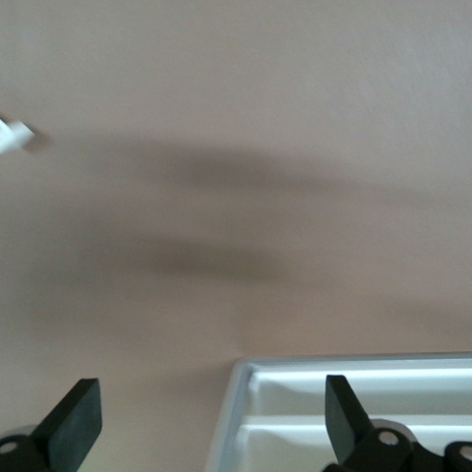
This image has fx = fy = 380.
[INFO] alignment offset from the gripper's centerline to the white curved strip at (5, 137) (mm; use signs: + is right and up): (-198, 138)
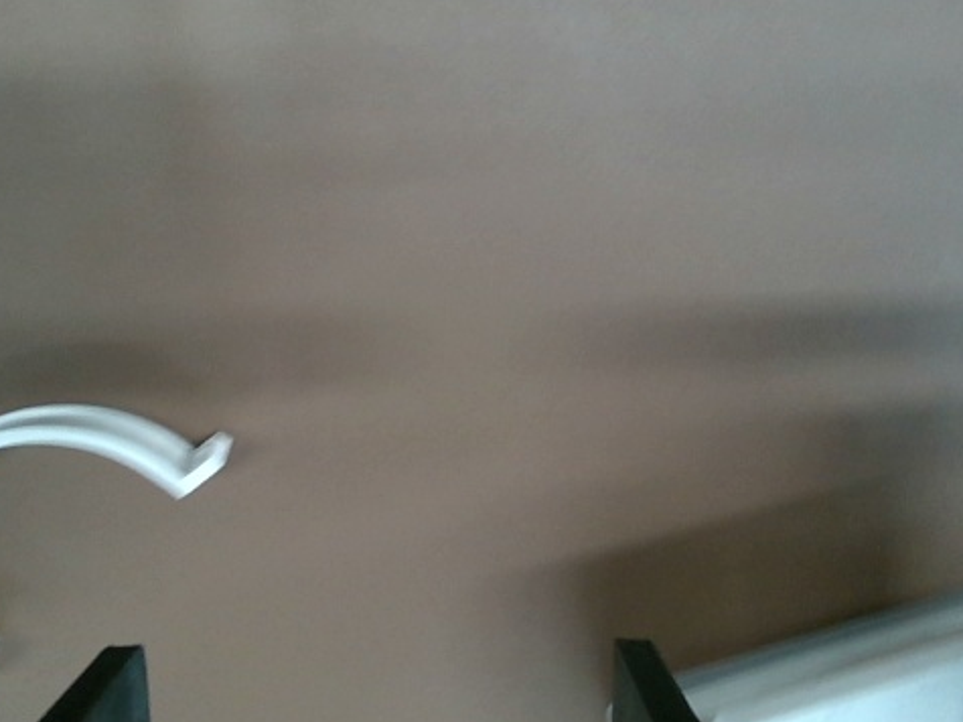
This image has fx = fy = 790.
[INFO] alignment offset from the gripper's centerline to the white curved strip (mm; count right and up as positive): (-126, 2)
